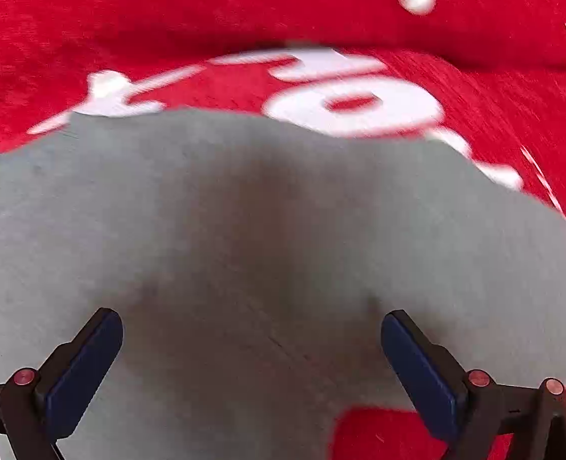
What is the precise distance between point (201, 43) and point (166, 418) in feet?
0.86

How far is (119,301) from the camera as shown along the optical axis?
12.9cm

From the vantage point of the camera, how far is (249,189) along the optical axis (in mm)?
155

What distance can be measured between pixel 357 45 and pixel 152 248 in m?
0.25

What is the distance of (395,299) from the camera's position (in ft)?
0.41

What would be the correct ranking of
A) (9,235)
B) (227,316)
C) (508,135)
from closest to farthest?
(227,316) → (9,235) → (508,135)

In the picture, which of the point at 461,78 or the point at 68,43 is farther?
the point at 461,78

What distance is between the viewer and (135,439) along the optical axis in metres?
0.10

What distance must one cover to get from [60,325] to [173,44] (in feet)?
0.73

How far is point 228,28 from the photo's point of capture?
201 millimetres

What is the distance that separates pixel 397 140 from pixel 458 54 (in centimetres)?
21.5

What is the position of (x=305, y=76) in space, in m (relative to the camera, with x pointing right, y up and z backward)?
(0.021, 0.123, -0.228)

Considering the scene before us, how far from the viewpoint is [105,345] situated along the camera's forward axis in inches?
3.51

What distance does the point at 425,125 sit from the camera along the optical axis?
197mm

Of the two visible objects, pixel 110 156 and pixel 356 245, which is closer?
pixel 356 245

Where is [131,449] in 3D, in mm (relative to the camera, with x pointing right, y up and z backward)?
(-61, -95, -96)

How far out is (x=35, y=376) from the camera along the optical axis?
0.188 feet

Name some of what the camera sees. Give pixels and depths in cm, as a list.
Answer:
- small grey garment [197,240]: 14.3 cm
- red sofa cover [96,4]: 15.0 cm
